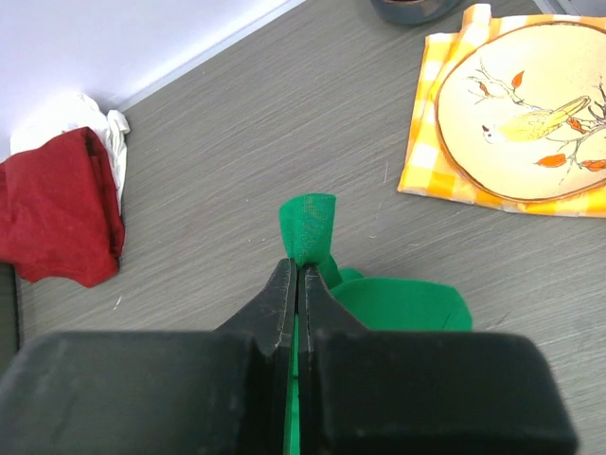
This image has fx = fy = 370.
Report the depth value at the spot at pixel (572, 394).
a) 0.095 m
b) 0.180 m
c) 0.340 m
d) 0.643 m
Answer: c
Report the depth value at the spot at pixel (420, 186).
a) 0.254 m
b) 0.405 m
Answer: b
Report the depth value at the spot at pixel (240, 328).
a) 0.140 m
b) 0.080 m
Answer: b
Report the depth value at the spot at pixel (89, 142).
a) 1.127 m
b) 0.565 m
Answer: b
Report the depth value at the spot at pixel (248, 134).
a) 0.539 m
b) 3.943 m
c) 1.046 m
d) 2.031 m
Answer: a
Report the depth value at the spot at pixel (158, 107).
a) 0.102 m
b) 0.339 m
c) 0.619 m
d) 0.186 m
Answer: c
